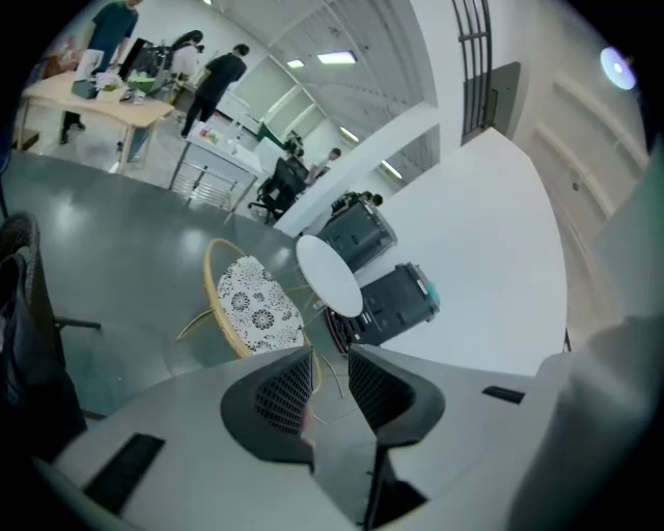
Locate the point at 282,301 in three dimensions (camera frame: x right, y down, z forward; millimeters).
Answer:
(-232, 161, 684)

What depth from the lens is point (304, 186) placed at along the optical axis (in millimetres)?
1928

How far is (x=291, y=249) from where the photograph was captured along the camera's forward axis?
193.3 centimetres

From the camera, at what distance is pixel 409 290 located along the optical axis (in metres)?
1.265

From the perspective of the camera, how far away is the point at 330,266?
2.648ft

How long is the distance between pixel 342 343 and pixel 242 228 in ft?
5.084

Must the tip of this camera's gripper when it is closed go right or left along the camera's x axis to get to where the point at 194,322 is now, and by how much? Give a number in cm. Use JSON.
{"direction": "left", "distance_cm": 73.2}

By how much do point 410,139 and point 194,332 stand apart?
2.519 m

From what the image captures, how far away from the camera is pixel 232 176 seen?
1.175 metres

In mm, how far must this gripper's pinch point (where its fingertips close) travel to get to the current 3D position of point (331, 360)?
1429

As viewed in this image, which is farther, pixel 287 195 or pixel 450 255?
pixel 287 195

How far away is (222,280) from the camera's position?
42.3cm

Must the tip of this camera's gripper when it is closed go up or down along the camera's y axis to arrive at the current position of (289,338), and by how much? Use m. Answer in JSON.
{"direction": "down", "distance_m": 0.228}

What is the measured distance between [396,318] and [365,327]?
0.983 feet

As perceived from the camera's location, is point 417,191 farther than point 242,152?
Yes

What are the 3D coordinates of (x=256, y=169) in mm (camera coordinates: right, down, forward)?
(-699, -876, 1210)

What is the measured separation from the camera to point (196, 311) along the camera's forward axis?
681 mm

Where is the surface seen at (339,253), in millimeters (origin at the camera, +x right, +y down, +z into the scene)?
(62, -133, 1669)

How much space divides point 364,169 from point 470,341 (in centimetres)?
218.2

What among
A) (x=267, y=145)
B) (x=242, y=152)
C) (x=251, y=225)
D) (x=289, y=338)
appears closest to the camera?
(x=289, y=338)

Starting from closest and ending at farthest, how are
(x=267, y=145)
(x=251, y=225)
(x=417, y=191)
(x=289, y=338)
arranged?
(x=289, y=338) → (x=251, y=225) → (x=417, y=191) → (x=267, y=145)

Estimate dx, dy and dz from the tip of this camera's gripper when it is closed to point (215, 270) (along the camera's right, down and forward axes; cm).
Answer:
(-82.4, -2.4, 82.1)

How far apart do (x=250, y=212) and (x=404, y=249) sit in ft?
7.182

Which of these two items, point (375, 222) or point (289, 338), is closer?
point (289, 338)

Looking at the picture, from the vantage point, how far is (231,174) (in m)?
1.146

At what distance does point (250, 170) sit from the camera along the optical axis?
1179 mm

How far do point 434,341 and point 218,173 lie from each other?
8.711 ft
